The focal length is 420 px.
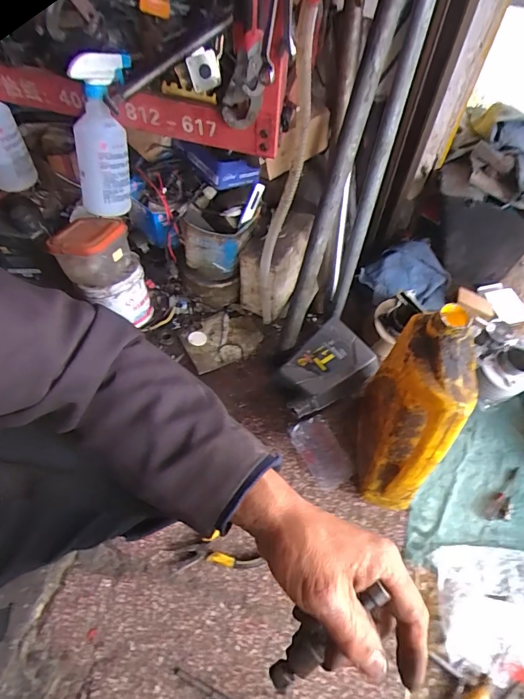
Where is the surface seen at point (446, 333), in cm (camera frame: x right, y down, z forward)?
(24.8, -2.1, 57.0)

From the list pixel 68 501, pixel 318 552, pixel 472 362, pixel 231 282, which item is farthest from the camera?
pixel 231 282

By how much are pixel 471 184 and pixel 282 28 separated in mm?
559

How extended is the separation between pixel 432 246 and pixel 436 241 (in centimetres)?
1.5

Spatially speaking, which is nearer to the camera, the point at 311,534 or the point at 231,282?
the point at 311,534

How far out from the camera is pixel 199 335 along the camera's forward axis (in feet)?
2.915

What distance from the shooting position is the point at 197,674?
59.2cm

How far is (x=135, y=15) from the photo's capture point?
2.137ft

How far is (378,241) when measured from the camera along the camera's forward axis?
105.2cm

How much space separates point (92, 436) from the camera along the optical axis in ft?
1.142

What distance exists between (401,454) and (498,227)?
22.53 inches

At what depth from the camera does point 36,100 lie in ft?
2.184

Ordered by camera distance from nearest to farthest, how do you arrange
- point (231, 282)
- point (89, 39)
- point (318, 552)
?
point (318, 552)
point (89, 39)
point (231, 282)

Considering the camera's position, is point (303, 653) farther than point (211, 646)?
No

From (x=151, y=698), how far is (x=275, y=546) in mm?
482

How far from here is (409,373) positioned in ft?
1.863

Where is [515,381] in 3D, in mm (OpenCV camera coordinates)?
(473, 60, 791)

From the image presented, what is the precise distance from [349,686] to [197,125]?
82.0cm

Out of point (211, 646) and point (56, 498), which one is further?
point (211, 646)

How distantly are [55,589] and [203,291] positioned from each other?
0.582 meters

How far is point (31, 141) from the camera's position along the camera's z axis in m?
0.886

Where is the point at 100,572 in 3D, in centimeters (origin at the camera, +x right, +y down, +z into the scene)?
(-25.2, 34.7, 66.0)

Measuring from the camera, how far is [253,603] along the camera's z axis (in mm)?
641
